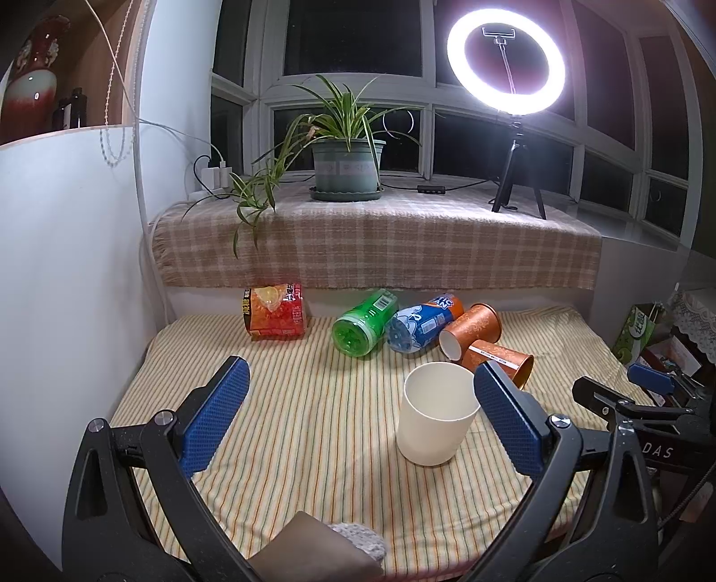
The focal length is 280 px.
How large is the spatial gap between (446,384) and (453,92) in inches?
46.64

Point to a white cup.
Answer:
(436, 414)

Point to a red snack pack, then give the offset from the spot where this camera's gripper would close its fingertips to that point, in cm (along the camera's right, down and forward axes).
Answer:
(275, 314), offset (-12.6, 1.1, 27.7)

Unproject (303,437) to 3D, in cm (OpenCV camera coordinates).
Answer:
(-6.3, 17.6, 27.7)

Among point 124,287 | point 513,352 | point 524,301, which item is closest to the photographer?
point 513,352

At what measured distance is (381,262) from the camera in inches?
17.91

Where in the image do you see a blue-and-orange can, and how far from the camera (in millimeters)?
(423, 325), 386 millimeters

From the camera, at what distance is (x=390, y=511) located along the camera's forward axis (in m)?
0.194

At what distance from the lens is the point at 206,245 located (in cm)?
43.0

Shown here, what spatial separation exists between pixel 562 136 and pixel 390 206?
1343 mm

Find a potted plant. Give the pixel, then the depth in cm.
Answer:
(347,159), 47.0 cm

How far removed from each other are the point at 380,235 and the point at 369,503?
370 mm

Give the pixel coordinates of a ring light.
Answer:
(506, 63)

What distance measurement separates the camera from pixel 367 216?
0.422 meters

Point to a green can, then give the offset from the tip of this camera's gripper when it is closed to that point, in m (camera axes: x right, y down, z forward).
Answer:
(365, 325), offset (0.010, 0.023, 0.252)

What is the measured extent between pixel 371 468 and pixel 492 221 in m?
0.413

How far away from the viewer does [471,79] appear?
408mm

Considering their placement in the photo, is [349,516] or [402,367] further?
[402,367]

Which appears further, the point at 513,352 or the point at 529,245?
the point at 529,245

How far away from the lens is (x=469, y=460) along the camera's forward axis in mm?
240

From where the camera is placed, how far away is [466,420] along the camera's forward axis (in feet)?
0.662

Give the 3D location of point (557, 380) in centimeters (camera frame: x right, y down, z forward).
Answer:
(31.2, 15.2, 32.9)

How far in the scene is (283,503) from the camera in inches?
7.77
